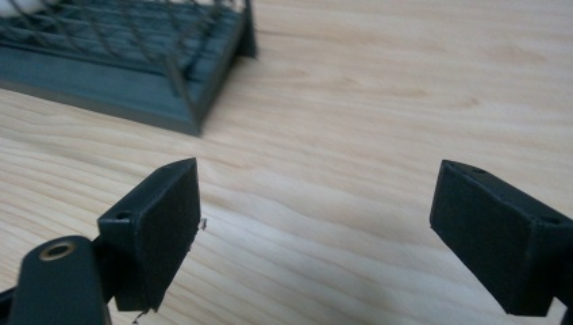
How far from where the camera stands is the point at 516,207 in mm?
65

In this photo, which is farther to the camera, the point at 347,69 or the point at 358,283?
the point at 347,69

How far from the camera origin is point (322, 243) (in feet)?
0.45

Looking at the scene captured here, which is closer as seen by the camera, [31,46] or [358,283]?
[358,283]

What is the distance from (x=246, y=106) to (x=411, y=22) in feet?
0.56

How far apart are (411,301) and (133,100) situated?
0.631ft

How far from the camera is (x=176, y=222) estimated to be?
78 mm

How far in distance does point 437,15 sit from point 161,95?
0.24 m

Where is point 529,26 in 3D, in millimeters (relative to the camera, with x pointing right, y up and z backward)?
(199, 111, -239)

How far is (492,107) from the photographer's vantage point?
0.604ft

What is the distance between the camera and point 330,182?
15.8 centimetres

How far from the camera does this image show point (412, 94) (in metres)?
0.20

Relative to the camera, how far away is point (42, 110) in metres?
0.21

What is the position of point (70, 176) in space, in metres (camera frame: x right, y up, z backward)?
(-0.128, -0.009, -0.174)

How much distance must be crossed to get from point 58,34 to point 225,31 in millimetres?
134

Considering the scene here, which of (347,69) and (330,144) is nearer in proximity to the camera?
(330,144)

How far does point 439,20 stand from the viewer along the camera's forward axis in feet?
0.84

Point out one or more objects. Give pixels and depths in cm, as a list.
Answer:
- basket [137,61]: 19.9 cm
